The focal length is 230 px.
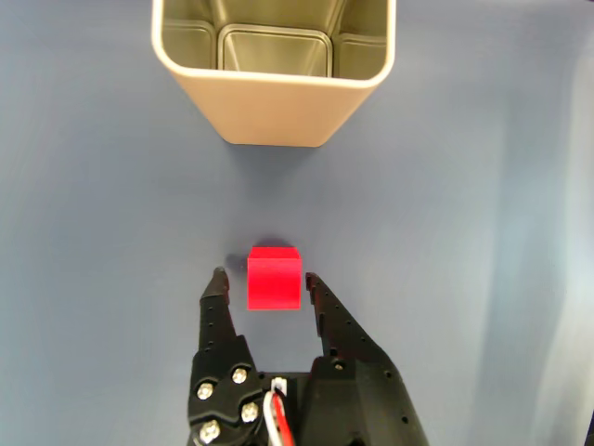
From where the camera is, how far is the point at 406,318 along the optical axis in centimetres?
18.5

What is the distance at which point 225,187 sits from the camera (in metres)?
0.181

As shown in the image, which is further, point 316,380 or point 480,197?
point 480,197

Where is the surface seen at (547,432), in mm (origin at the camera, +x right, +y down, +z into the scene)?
(223, 182, 187)

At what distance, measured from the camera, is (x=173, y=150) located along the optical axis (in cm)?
18.0

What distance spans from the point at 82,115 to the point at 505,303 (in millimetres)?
375

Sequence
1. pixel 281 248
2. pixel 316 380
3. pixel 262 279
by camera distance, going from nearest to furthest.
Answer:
pixel 316 380 < pixel 262 279 < pixel 281 248

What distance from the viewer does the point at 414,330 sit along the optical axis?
18.5 cm

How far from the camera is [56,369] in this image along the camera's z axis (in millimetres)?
166

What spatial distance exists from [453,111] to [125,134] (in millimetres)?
271

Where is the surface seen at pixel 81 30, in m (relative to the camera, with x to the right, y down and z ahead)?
(-0.169, -0.155, 0.178)

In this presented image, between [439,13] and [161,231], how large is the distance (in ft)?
0.995

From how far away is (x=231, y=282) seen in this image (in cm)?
17.7

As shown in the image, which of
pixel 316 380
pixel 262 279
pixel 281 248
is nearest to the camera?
pixel 316 380

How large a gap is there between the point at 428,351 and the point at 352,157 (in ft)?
0.555

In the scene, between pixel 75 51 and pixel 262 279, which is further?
pixel 75 51

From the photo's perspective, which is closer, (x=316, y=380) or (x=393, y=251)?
(x=316, y=380)

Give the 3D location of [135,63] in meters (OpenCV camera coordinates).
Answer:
(-0.124, -0.127, 0.180)

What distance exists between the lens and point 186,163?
180mm

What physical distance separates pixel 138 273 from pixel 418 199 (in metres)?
0.230

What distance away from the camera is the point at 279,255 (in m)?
0.147

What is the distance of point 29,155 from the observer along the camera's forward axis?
0.172 meters

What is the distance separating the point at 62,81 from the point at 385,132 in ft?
0.861
